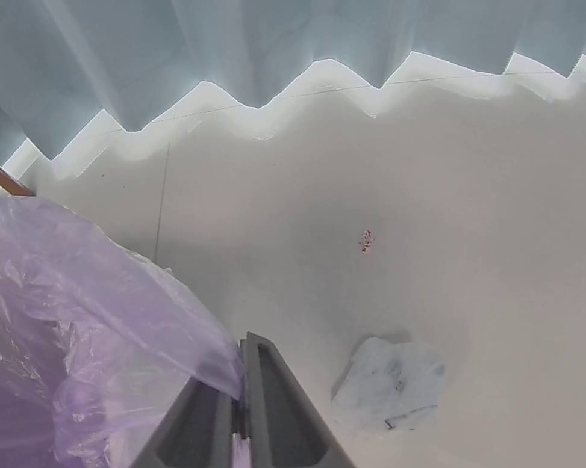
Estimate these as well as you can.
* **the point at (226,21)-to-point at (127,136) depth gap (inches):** 4.9
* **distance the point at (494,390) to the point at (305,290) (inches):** 9.4
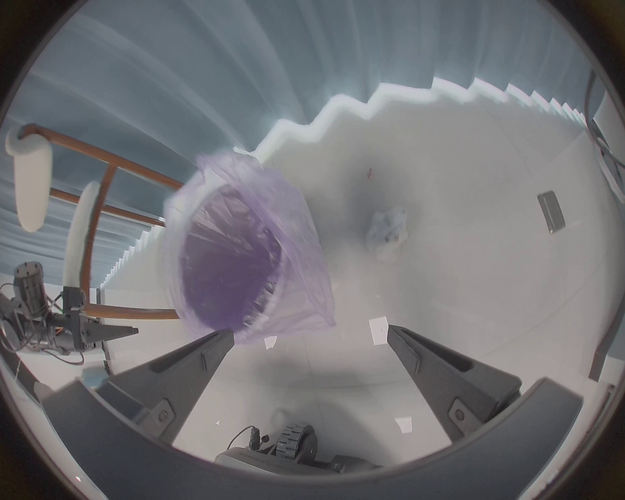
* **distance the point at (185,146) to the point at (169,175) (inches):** 4.5
